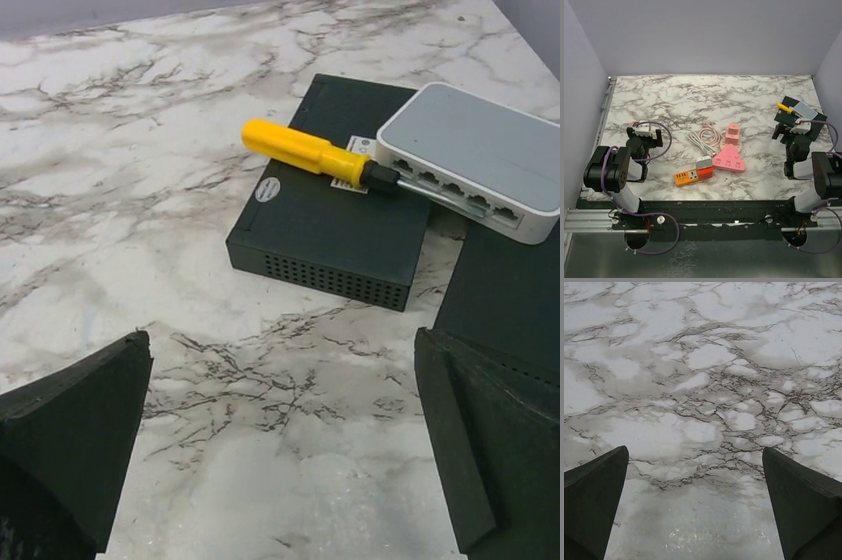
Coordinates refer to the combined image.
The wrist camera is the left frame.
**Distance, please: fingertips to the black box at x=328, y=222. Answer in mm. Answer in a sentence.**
From the end effector fingertips to the black box at x=328, y=222 it is 114mm.

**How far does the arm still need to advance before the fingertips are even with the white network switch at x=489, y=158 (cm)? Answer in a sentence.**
Along where the gripper points, the separation between its tips and the white network switch at x=489, y=158 is 12.2cm.

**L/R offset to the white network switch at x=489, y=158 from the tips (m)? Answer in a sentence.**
The lateral offset of the white network switch at x=489, y=158 from the gripper fingertips is 0.104m to the right.

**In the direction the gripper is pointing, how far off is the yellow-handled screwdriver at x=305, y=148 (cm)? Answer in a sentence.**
The along-axis distance from the fingertips to the yellow-handled screwdriver at x=305, y=148 works out to 14.4cm.

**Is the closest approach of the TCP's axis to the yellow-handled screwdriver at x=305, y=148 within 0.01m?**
nope

